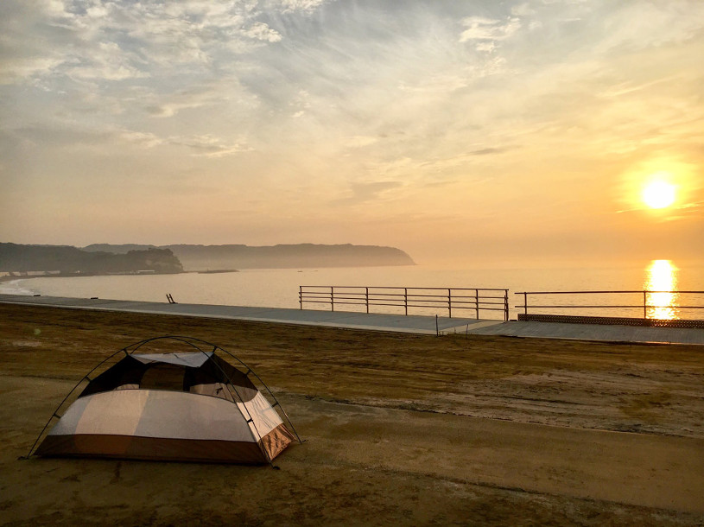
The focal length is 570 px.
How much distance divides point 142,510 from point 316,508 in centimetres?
188

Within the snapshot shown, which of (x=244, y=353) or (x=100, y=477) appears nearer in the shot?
(x=100, y=477)

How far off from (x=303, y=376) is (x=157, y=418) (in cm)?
550

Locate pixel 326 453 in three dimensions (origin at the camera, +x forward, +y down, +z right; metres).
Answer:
(7.78, 2.59, -0.35)

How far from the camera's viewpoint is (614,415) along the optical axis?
917 cm

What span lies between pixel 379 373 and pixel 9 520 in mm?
8231

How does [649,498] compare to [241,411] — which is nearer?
[649,498]

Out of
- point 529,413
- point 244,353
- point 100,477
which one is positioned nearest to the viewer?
point 100,477

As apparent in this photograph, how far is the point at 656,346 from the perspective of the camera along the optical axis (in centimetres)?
1593

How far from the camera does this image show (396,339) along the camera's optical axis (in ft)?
61.2

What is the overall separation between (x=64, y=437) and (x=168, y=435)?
59.1 inches

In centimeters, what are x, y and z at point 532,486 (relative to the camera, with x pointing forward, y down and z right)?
(652, 255, 206)

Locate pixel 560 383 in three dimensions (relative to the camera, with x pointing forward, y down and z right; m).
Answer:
(11.54, 2.42, 4.22)

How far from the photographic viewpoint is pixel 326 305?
69375mm

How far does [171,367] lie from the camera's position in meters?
7.85

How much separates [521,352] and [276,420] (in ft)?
30.8

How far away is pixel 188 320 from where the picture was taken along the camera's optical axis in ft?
86.9

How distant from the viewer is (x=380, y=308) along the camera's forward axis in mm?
61875

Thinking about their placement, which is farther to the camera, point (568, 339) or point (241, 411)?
point (568, 339)

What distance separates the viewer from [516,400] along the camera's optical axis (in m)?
10.3

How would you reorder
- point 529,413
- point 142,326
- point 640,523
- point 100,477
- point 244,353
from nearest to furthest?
point 640,523 < point 100,477 < point 529,413 < point 244,353 < point 142,326

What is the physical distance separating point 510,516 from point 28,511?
511cm

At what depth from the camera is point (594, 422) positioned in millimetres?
8844
